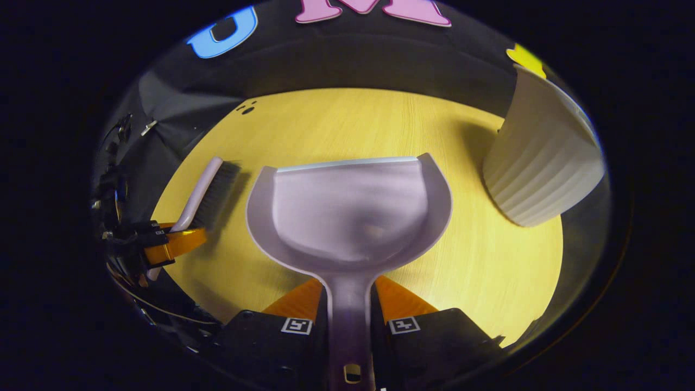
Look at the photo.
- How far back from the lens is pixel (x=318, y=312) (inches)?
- Depth: 3.3 inches.
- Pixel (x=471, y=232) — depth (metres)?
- Looks like 0.207 metres.
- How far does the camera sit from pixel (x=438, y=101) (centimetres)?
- Approximately 38.7 centimetres.
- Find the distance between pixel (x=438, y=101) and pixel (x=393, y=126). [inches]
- ~8.9 inches
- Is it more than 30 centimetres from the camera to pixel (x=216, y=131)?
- yes
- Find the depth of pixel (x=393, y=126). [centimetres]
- Maybe 34.3 centimetres.
